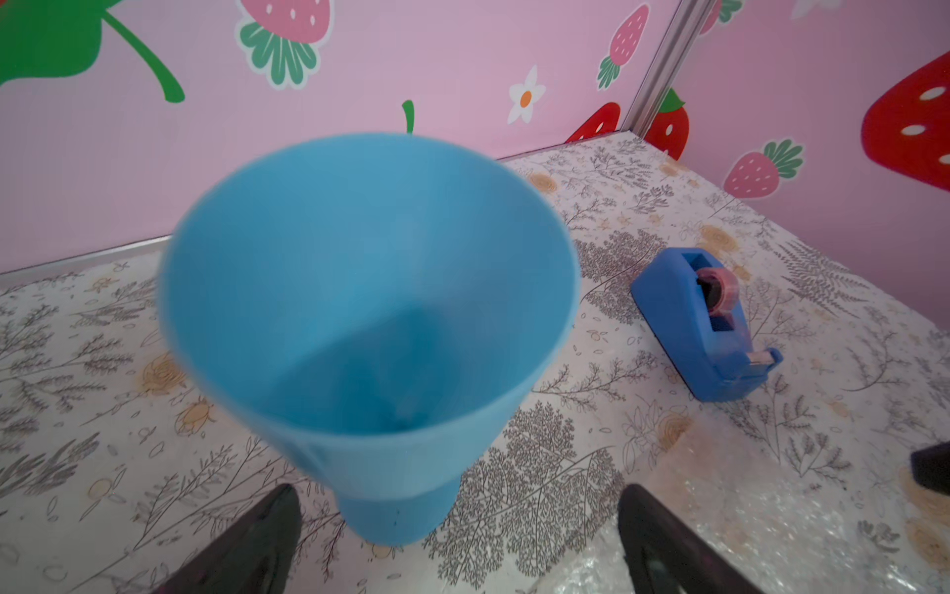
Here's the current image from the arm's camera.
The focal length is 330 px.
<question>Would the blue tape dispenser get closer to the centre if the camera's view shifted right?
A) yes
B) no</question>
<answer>A</answer>
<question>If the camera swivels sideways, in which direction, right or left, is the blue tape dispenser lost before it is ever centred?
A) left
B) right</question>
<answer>A</answer>
